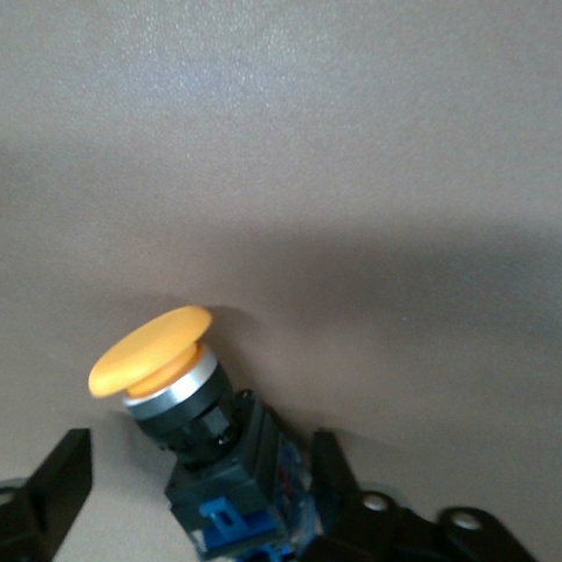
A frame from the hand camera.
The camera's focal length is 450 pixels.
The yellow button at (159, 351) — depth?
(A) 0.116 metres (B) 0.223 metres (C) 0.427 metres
A

